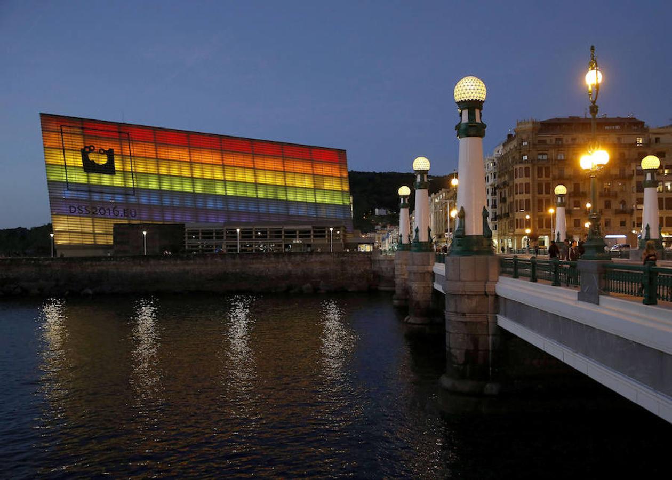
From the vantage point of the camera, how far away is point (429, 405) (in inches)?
810

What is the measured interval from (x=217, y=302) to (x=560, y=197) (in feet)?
124

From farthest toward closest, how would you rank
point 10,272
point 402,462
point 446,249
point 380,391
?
point 10,272, point 446,249, point 380,391, point 402,462

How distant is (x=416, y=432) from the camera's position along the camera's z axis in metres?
18.0

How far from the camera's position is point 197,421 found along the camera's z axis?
19984mm

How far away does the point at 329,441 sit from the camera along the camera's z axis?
17781 millimetres

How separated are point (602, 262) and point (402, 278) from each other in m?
37.9

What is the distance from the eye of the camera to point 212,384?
82.4ft

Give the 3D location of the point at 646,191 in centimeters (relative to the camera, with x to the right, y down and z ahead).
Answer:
(1642, -258, 3122)

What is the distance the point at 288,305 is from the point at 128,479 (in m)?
43.0

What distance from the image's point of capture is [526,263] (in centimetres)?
1797

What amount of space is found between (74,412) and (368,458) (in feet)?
37.4

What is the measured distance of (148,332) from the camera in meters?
41.3

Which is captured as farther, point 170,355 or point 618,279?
point 170,355

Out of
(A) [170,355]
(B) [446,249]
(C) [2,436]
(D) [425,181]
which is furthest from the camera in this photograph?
(B) [446,249]

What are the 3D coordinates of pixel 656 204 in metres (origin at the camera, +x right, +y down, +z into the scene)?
(16.81, -1.89, 30.89)

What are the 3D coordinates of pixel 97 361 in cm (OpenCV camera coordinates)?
(-1249, 636, 3092)

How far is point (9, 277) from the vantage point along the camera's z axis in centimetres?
7838

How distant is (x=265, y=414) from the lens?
67.4 feet

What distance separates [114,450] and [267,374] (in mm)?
10172

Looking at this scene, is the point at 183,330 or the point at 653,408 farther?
the point at 183,330

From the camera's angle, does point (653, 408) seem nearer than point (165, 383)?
Yes

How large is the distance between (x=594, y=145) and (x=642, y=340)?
21.2ft
